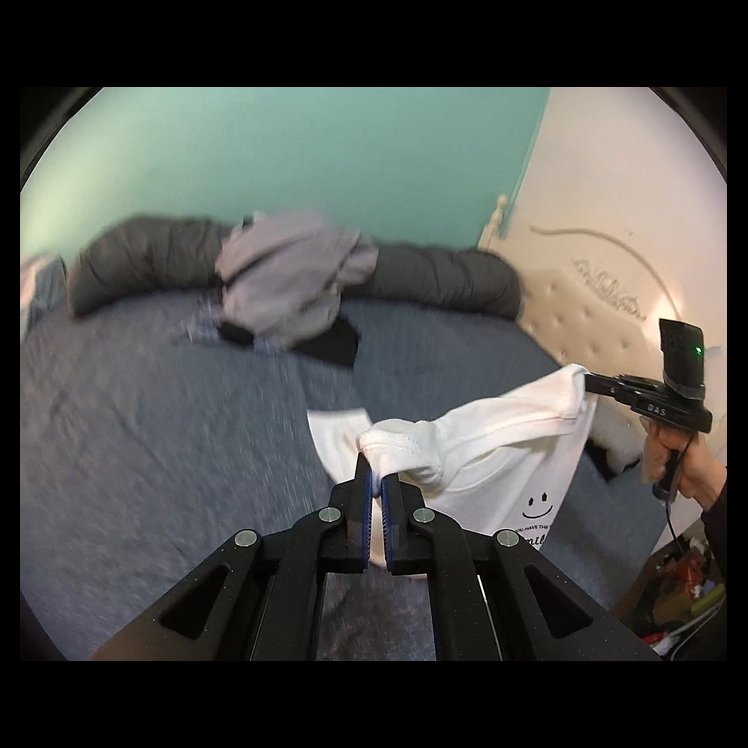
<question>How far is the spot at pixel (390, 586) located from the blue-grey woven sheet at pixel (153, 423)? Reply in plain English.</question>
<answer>Around 17.2 inches.</answer>
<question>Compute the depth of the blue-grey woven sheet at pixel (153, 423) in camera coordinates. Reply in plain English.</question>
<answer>About 13.2 inches.</answer>
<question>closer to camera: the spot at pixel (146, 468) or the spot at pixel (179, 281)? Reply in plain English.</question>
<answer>The spot at pixel (146, 468) is nearer.</answer>
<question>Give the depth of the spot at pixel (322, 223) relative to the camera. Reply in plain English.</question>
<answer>The camera is 28.0 inches from the spot at pixel (322, 223).</answer>
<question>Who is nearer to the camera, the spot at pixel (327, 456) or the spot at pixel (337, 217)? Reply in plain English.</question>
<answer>I'd say the spot at pixel (327, 456).</answer>
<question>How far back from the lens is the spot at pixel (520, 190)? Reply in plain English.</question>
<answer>It's roughly 38.7 inches from the lens.</answer>
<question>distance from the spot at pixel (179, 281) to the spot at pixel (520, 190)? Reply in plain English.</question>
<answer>61.2 inches or so.</answer>
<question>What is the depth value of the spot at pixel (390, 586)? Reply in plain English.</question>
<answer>The depth is 11.3 inches.</answer>
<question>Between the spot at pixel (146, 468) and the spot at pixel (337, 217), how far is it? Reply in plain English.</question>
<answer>Looks like 42.7 inches.</answer>
